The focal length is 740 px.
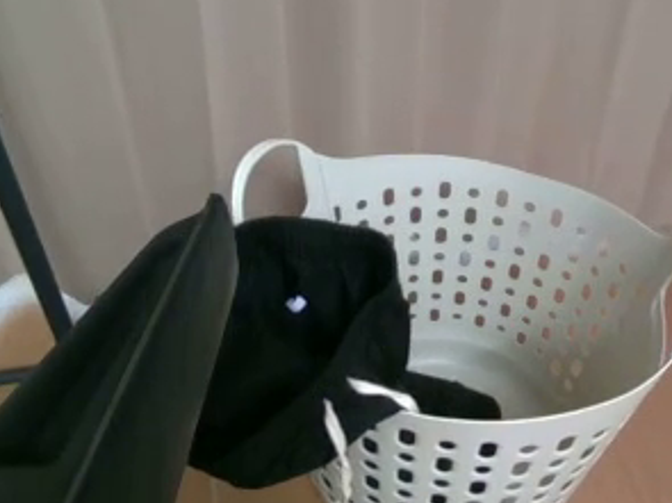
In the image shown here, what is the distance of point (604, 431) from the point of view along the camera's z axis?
60.8 cm

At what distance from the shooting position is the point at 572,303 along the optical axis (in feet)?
2.839

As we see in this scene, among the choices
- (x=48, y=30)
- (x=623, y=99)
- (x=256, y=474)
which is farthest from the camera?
(x=623, y=99)

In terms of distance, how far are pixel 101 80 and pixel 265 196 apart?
0.249 meters

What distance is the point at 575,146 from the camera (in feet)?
3.592

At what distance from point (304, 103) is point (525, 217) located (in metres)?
0.326

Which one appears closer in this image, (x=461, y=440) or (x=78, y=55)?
(x=461, y=440)

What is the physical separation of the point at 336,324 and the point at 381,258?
0.080 m

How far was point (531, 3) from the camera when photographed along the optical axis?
3.015 ft

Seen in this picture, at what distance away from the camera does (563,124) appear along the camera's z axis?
1062 millimetres

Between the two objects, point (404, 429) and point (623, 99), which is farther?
point (623, 99)

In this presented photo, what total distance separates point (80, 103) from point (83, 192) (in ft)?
0.384

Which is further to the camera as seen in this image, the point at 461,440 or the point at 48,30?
the point at 48,30

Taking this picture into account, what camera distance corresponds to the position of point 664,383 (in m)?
1.000

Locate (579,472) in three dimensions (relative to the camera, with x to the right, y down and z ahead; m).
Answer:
(0.228, 0.207, 0.670)

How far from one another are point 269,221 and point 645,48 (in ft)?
2.106

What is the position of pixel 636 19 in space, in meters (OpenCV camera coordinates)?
(0.401, -0.312, 0.949)

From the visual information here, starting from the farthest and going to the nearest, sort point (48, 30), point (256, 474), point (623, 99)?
point (623, 99), point (48, 30), point (256, 474)

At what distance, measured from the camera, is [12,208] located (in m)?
0.724

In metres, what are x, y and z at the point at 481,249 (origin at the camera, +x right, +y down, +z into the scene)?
(0.181, -0.004, 0.909)

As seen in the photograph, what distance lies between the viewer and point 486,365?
994 millimetres

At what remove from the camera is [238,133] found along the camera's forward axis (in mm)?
968

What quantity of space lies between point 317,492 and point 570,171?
0.613m
